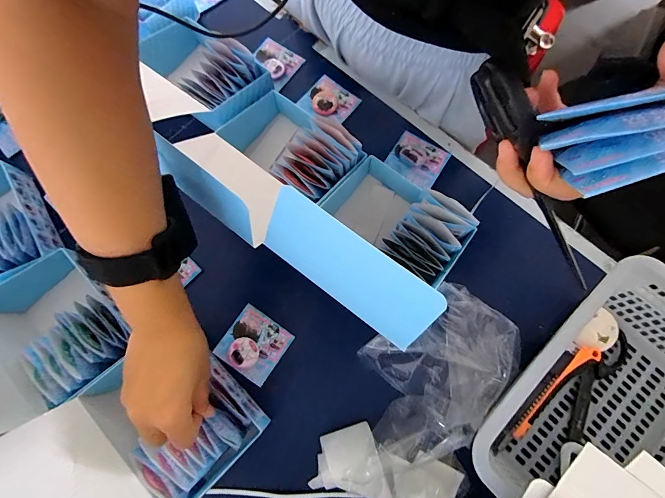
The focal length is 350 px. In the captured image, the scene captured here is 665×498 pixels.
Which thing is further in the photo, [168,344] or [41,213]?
[41,213]

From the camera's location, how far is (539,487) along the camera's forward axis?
26.5 centimetres

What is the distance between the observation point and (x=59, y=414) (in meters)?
0.30

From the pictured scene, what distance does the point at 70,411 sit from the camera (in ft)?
1.02

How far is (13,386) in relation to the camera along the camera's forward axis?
0.33 meters

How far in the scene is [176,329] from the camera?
0.27 meters

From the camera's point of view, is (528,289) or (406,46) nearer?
(406,46)

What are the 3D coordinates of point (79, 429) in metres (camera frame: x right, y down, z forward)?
(-0.225, 0.161, 0.309)

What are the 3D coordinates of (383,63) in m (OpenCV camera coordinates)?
(0.057, -0.205, 0.384)

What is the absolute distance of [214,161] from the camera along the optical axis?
0.37 m

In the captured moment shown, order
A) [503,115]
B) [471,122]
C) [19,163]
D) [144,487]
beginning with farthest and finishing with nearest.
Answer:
[19,163] > [471,122] > [144,487] > [503,115]

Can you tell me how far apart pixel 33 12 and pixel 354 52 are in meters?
0.32

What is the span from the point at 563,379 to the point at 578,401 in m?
0.04

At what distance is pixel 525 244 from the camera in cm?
42.3

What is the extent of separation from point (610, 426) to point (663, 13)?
1524 mm

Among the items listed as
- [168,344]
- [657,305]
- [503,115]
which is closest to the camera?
[503,115]

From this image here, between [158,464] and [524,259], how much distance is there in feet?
1.47

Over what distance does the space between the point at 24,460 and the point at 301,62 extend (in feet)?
1.74

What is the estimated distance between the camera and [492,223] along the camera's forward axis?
0.44 metres

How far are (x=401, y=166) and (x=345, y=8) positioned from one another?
184 millimetres

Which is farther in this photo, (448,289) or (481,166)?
(481,166)

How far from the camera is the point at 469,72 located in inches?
14.57

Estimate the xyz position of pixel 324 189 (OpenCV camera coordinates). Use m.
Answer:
(-0.009, -0.065, 0.384)
